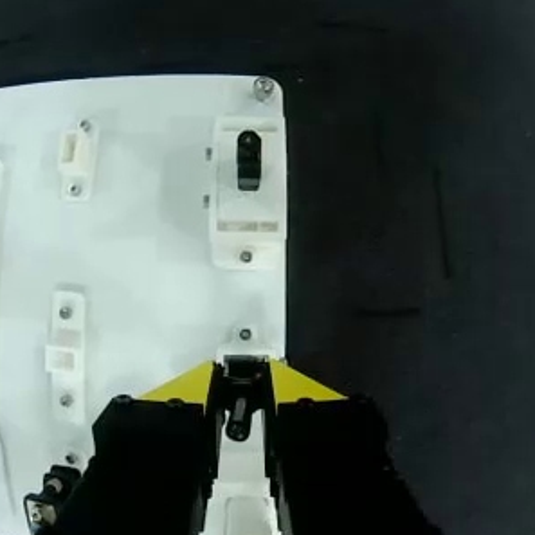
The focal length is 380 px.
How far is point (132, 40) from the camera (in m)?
0.183
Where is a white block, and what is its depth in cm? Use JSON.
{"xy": [247, 218], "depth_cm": 14.1}
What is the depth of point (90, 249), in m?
0.155
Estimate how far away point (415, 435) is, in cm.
15.3
